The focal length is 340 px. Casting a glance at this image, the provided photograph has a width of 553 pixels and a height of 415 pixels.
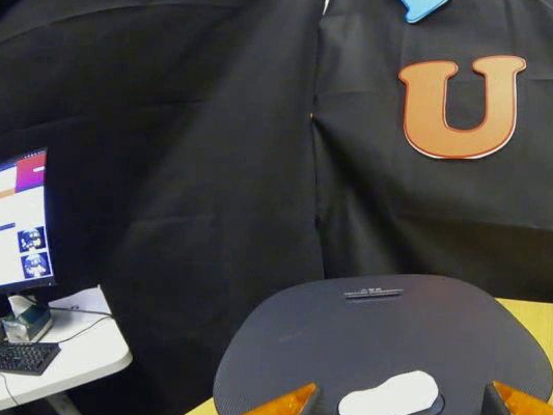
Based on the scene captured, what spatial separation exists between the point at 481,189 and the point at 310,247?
0.509 metres

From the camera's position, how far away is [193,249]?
871 mm

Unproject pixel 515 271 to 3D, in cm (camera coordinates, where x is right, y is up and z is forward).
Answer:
(47.0, -13.8, 51.9)

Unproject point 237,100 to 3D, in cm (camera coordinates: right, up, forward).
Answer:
(-13.0, 33.1, 87.6)

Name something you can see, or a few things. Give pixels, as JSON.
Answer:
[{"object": "pale button", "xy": [391, 397]}]

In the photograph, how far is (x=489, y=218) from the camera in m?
0.547

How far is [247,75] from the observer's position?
87.5 centimetres

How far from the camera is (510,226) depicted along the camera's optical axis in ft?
1.681

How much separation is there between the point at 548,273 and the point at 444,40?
2.195 ft

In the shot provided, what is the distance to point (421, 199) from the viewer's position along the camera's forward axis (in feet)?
2.157

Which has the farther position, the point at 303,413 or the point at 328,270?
the point at 328,270

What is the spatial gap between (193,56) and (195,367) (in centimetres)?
97.1

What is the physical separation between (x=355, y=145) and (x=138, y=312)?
0.768 metres

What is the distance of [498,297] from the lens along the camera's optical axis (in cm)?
55.6

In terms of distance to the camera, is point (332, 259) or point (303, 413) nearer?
point (303, 413)

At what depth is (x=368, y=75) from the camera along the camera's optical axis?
2.665 ft

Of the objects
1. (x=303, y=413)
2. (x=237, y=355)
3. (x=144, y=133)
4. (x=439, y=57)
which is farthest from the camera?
(x=144, y=133)

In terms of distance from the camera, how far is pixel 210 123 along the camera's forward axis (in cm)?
86.5
